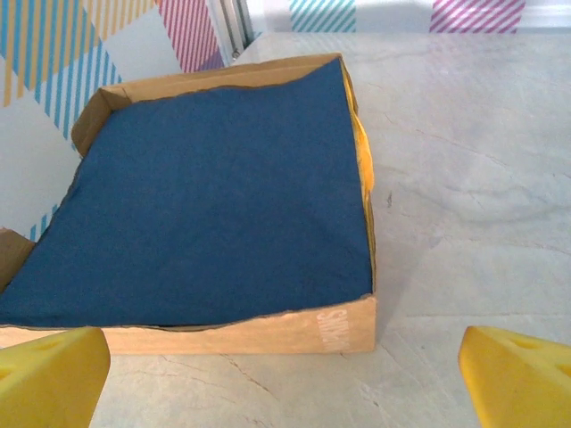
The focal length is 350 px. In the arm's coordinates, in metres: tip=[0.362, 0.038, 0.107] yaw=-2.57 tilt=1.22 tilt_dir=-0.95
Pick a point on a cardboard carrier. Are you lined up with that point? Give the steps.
Cardboard carrier: pixel (209, 231)
Spot straight below the gripper: below the picture
Offset right in the picture ≈ -0.048 m
Offset up in the picture ≈ 0.090 m
Picture right, in the arm's axes = (cos(yaw), sin(yaw)) = (cos(-2.57), sin(-2.57)) = (-0.841, -0.541)
Picture up, in the arm's axes = (-sin(yaw), cos(yaw)) = (0.541, -0.841)
Move = offset right × picture right + offset up × picture up = -0.048 × (-0.841, -0.541) + 0.090 × (0.541, -0.841) = (0.089, -0.050) m
New position = tip + move = (0.362, 0.038) + (0.089, -0.050) = (0.451, -0.012) m
Length of the move = √(0.089² + (-0.050)²) = 0.102 m
Lined up (within 0.02 m)? 0.102 ≥ 0.02, so no
